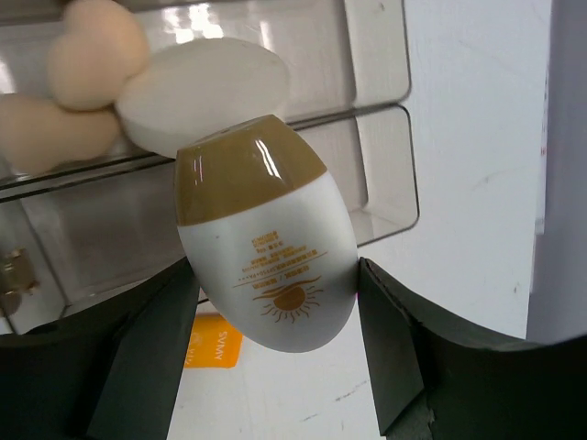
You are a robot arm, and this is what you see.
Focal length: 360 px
the white bottle located at x=268, y=237 width, estimated	2.3 inches
the white bottle located at x=268, y=237 length	3.6 inches
distance camera to the white bottle located at x=268, y=237	4.7 inches
